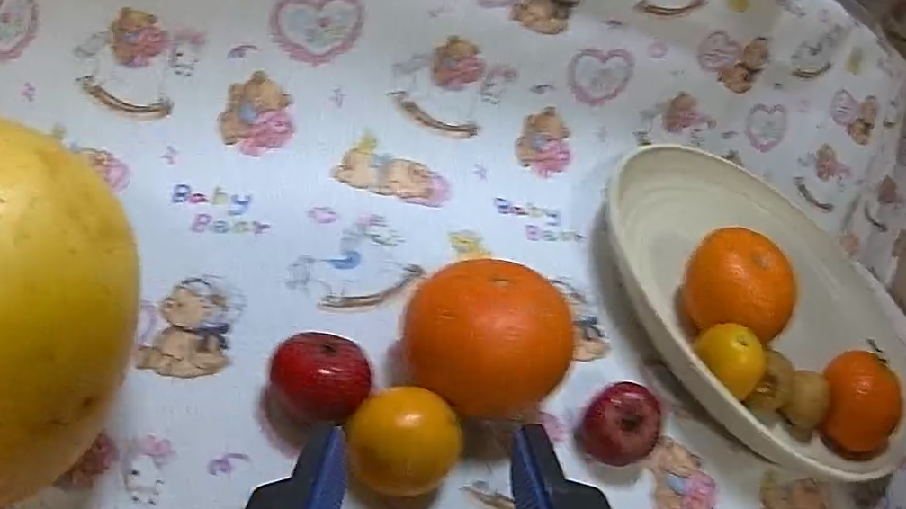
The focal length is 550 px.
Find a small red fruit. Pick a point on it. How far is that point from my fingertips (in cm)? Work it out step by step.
Where the fingertips would meet: at (421, 438), depth ≈ 13.1 cm
Small red fruit: at (318, 374), depth ≈ 13.6 cm
Ahead = object depth − fingertip depth = 13.6 − 13.1 = 0.5 cm
Right of the fingertips ≈ -2.6 cm
Down from the fingertips ≈ -1.5 cm
Distance = √(ahead² + right² + down²) = √(0.5² + (-2.6)² + (-1.5)²) = 3.0 cm
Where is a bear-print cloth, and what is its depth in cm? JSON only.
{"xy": [348, 49], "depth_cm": 20.4}
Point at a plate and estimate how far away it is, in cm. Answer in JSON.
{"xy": [668, 195], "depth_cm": 25.8}
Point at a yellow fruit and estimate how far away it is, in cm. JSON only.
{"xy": [729, 349], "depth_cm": 16.8}
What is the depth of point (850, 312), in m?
0.244
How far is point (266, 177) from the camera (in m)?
0.206
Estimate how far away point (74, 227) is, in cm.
8.5
